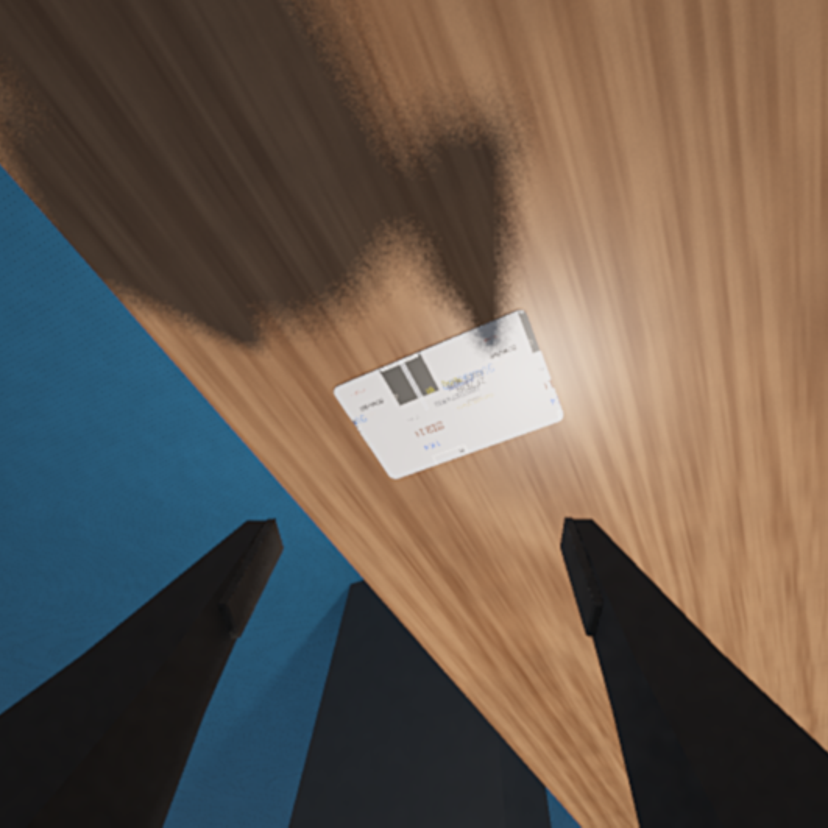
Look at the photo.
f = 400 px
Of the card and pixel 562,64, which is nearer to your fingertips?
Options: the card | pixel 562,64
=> the card
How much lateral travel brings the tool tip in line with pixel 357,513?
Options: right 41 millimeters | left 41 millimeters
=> left 41 millimeters
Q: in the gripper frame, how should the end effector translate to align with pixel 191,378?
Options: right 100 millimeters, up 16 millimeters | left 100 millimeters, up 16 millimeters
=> left 100 millimeters, up 16 millimeters
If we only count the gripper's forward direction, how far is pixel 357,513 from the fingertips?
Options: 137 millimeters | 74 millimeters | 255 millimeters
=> 74 millimeters
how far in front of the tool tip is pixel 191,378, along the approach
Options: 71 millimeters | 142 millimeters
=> 71 millimeters
